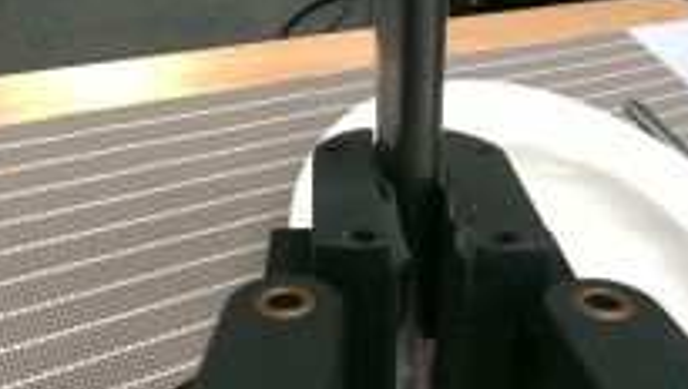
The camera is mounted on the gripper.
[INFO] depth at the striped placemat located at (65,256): 257 millimeters
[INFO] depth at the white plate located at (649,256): 310 millimeters
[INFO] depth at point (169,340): 245 millimeters
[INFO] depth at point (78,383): 227 millimeters
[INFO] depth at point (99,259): 260 millimeters
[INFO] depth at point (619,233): 317 millimeters
